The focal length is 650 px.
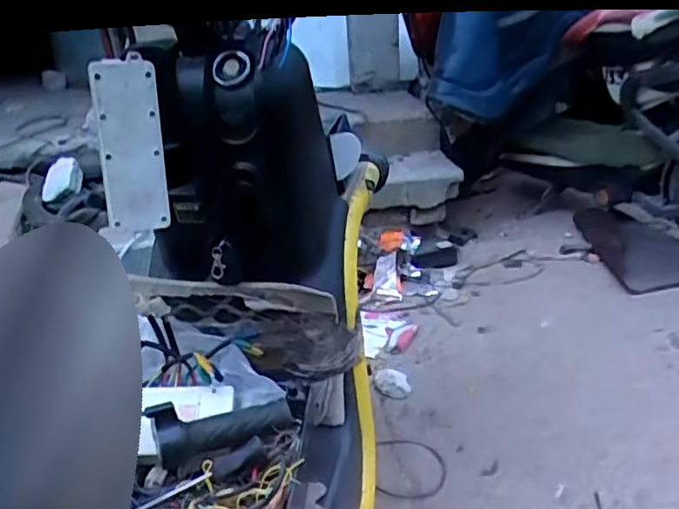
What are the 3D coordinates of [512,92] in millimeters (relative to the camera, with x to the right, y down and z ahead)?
(512, -480, 1921)

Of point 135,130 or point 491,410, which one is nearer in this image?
point 135,130

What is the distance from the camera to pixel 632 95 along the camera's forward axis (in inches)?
81.23

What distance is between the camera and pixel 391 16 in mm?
1712

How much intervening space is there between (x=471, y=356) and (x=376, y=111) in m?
0.789

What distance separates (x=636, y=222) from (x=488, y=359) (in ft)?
2.827

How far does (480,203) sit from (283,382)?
1494mm

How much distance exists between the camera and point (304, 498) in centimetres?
66.0

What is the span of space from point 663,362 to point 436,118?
0.812 m

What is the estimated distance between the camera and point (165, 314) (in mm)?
712

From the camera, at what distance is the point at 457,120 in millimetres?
1710

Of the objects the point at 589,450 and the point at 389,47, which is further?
the point at 389,47

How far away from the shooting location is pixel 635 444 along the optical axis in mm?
1168

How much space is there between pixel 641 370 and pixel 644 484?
1.062ft

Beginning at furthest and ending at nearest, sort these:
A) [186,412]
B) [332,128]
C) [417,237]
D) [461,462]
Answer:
1. [417,237]
2. [461,462]
3. [332,128]
4. [186,412]

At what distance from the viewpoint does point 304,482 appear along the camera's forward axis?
0.680 meters

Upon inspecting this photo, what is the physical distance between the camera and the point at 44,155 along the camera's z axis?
2.078 feet

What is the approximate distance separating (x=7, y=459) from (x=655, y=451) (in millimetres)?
1041

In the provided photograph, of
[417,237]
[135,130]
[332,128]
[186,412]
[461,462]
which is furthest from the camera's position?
[417,237]

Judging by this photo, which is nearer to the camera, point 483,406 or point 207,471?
point 207,471

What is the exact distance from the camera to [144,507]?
2.039ft

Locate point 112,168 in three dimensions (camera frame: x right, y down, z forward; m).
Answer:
(-0.216, -0.082, 0.615)

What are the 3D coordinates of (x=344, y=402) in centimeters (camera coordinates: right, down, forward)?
(0.6, 17.3, 75.7)
